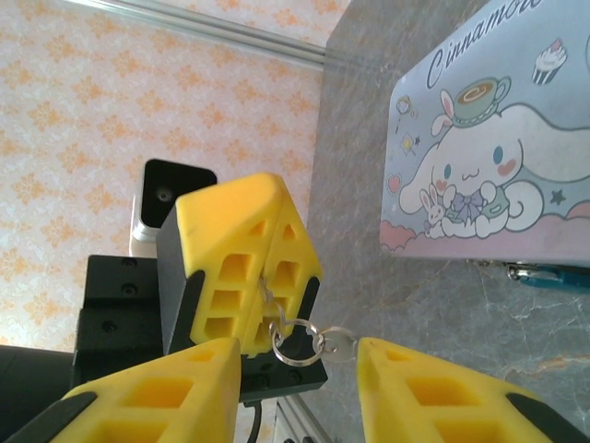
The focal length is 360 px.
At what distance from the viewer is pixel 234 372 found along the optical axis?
86 millimetres

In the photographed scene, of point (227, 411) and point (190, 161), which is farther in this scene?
point (190, 161)

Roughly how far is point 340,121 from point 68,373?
1.738 ft

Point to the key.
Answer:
[341, 345]

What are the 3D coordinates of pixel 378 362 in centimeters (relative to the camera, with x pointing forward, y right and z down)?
(7.6, 1.7, 3.0)

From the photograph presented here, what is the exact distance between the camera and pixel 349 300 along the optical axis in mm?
473

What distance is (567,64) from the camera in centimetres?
13.3

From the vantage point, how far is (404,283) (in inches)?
13.93

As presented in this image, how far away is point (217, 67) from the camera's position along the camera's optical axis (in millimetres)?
784

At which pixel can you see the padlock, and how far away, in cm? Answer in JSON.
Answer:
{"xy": [553, 275], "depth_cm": 17.6}

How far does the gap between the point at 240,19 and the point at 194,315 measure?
2.623 ft

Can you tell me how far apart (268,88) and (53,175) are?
1.542 ft

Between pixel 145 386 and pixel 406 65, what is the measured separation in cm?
43.0

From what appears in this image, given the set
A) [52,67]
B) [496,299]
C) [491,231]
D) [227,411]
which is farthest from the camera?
[52,67]

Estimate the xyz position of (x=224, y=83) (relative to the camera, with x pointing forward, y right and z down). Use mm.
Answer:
(785, -162, -295)

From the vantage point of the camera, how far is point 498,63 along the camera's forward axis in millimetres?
167

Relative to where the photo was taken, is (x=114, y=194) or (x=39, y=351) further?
(x=114, y=194)

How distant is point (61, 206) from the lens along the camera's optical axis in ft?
2.225

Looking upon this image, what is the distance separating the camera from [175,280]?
0.118 meters
